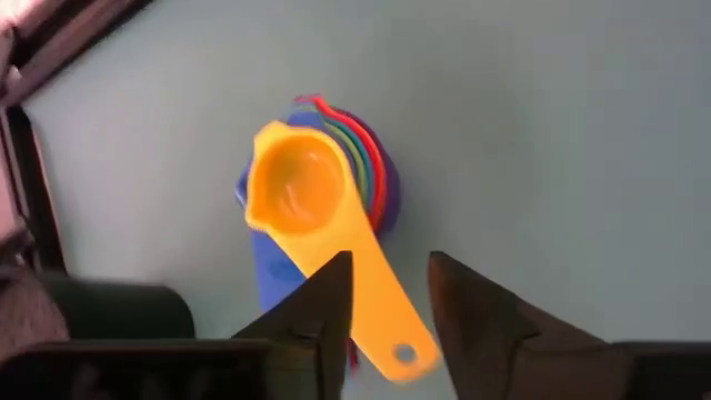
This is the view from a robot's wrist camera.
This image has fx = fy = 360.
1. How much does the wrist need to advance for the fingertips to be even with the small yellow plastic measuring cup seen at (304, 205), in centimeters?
6.5 centimeters
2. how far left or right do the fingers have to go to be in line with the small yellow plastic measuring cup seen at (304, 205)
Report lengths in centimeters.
Left: 3.6 centimeters
